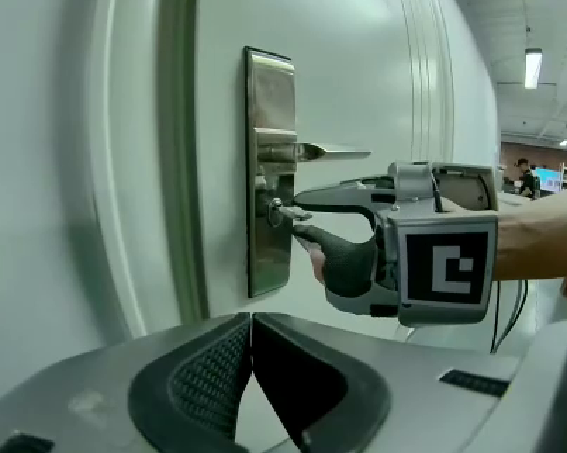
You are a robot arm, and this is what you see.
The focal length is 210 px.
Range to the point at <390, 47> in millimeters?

374 millimeters.

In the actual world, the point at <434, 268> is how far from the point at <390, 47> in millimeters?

527 millimeters.

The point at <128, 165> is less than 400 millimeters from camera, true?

Yes.

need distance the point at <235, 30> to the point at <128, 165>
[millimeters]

195 millimeters.

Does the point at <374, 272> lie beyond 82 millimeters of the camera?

Yes.

